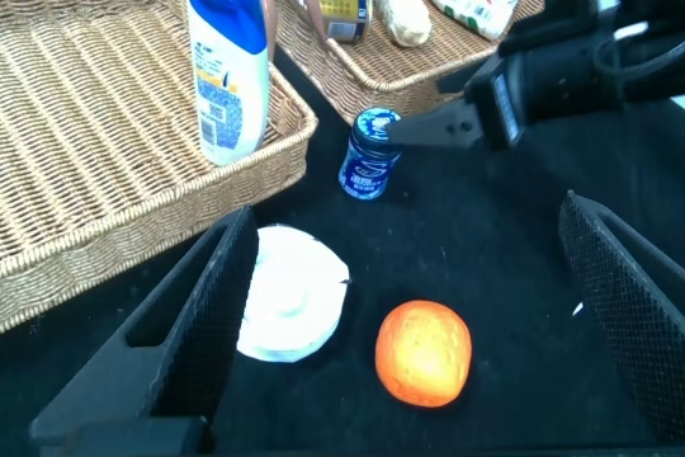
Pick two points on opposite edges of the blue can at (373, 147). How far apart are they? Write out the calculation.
True span ≈ 9.1 cm
Opposite edges: (359, 199), (385, 109)
Apparent span = √((385 - 359)² + (199 - 109)²) = 94 px
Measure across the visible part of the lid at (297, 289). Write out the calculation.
True span ≈ 10.1 cm
Opposite edges: (283, 362), (308, 233)
Apparent span = √((308 - 283)² + (362 - 233)²) = 131 px
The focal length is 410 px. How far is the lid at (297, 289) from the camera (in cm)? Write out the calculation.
Distance = focal length × true span / apparent span = 410 × 10.1 / 131 = 31.6 cm
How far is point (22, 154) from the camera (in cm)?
33.3
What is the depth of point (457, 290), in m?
0.39
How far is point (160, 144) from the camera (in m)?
0.37
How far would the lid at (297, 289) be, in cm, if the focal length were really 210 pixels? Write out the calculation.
Distance = focal length × true span / apparent span = 210 × 10.1 / 131 = 16.2 cm
